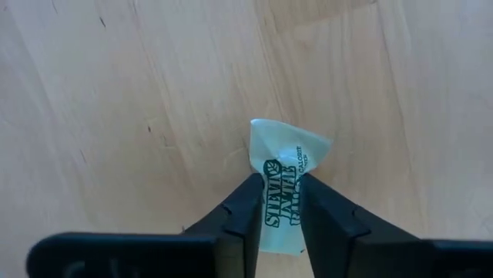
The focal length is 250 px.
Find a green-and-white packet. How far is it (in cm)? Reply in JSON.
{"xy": [288, 150], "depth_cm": 9.2}
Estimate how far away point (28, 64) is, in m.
0.09
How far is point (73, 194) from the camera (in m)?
0.10
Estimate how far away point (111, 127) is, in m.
0.09
